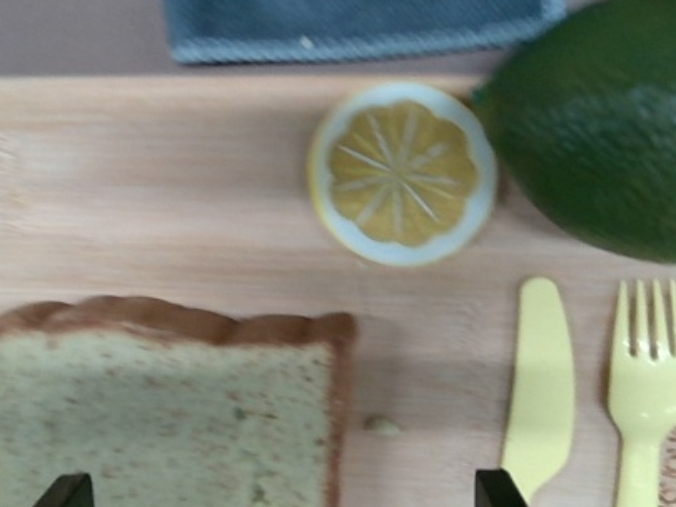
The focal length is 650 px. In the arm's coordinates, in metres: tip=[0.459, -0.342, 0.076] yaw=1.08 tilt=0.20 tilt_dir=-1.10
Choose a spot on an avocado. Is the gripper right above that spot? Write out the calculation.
Avocado: pixel (660, 120)
Spot straight below the gripper: (312, 384)
Error right in the picture ≈ 0.082 m
Error up in the picture ≈ 0.089 m
Picture right, in the arm's axes = (cos(yaw), sin(yaw)) = (cos(1.08), sin(1.08)) = (0.471, 0.882)
Picture up, in the arm's axes = (-sin(yaw), cos(yaw)) = (-0.882, 0.471)
Move = error right · picture right + error up · picture up = 0.082 · (0.471, 0.882) + 0.089 · (-0.882, 0.471) = (-0.040, 0.114) m
New position = tip + move = (0.459, -0.342) + (-0.040, 0.114) = (0.419, -0.228) m
Distance to move = √((-0.040)² + 0.114²) = 0.121 m
Lined up (within 0.02 m)? 0.121 ≥ 0.02, so no
